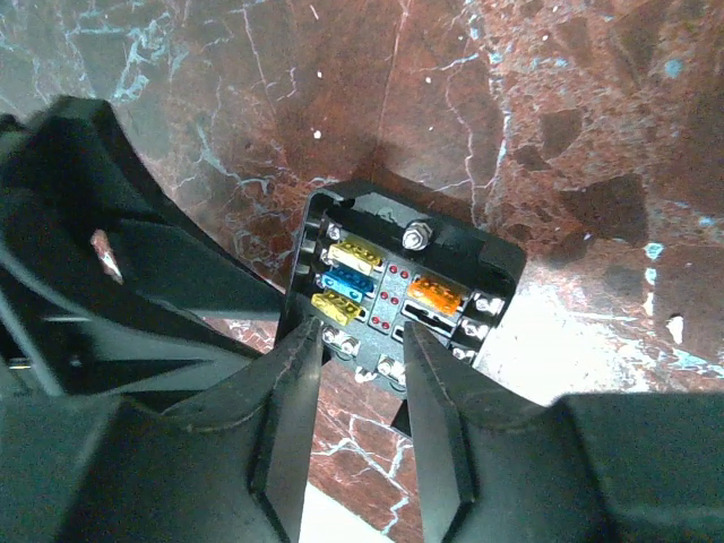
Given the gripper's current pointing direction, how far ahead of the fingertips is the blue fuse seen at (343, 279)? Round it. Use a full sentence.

Measured along the approach axis, the fingertips are short of the blue fuse seen at (343, 279) by 3 cm.

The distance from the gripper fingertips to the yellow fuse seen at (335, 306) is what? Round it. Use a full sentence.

From the fingertips, the distance to the yellow fuse seen at (335, 306) comes to 3 cm.

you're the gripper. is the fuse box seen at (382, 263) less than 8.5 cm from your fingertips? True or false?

True.

